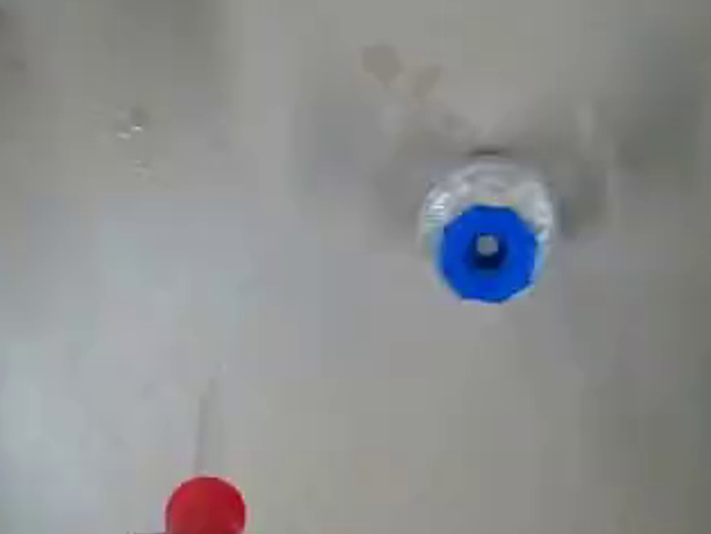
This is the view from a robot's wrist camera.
Query: Is the blue collar at <487, 245> more than 200 mm from where the picture was taken?
A. No
B. Yes
Result: B
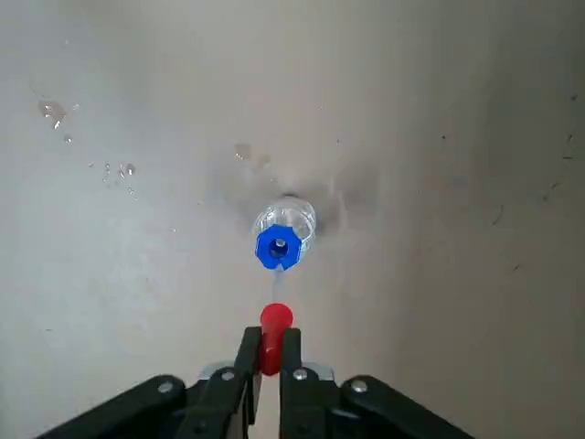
Query: Is the dropper bottle at <284, 233> more than 100 mm from where the picture was taken?
A. Yes
B. No
Result: A
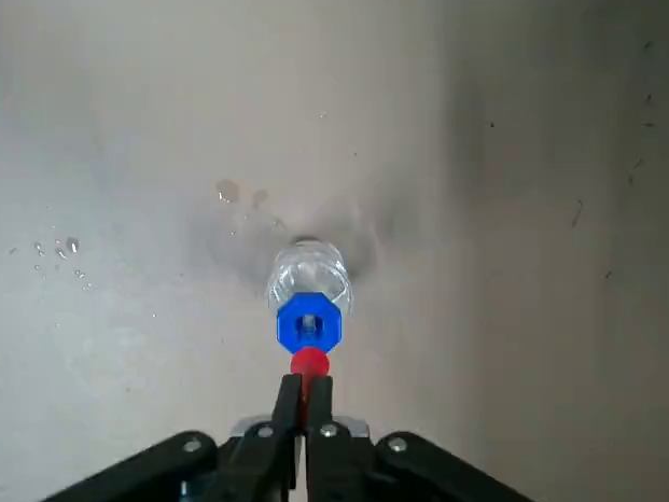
Query: Is the spot at pixel <497, 398> more than 820 mm from where the picture was taken?
A. Yes
B. No
Result: B
